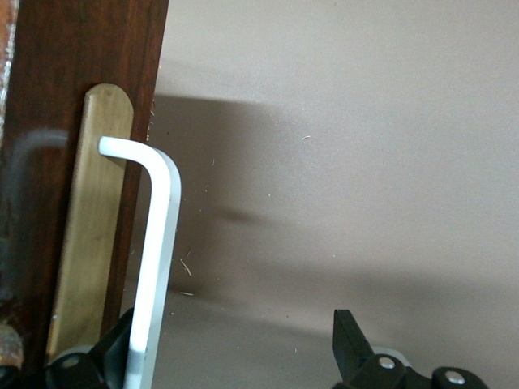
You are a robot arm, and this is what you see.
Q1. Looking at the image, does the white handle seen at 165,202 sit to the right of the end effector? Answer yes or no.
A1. no

